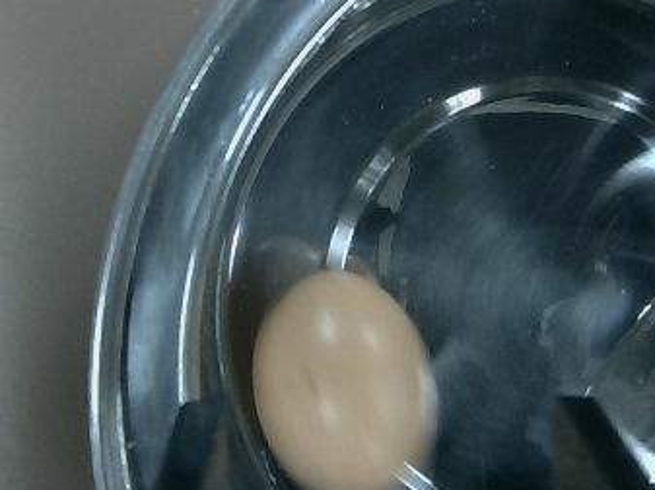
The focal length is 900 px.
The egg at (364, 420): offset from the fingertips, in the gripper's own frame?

0.1 cm right, 3.1 cm down and 8.2 cm forward.

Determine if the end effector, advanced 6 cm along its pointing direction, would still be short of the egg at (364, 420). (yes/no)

Yes.

